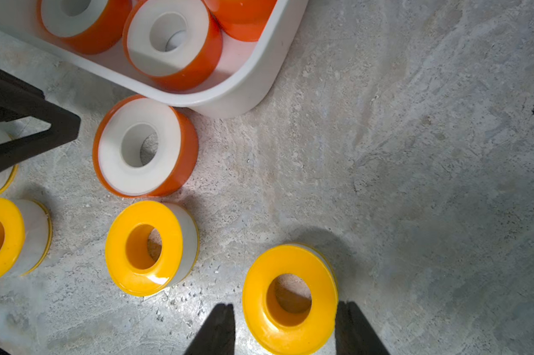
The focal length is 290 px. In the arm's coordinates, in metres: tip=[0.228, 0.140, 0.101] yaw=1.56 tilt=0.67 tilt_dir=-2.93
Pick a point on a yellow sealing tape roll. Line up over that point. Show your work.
Yellow sealing tape roll: at (288, 334)
Spot straight below the gripper: (302, 273)
Offset right in the picture ~ -0.008 m
Offset up in the picture ~ -0.031 m
Picture right, in the arm's axes = (cos(yaw), sin(yaw)) = (cos(1.56), sin(1.56)) = (0.011, 1.000)
Picture up, in the arm's axes = (-sin(yaw), cos(yaw)) = (-1.000, 0.011)
Move = offset right * picture right + offset up * picture up = -0.008 * (0.011, 1.000) + (-0.031) * (-1.000, 0.011) = (0.031, -0.008) m
New position = tip + move = (0.228, 0.140) + (0.031, -0.008) = (0.259, 0.132) m
Distance to move = sqrt(0.031**2 + (-0.008)**2) = 0.032 m
Lined up before moving (within 0.02 m)? 0.032 >= 0.02, so no
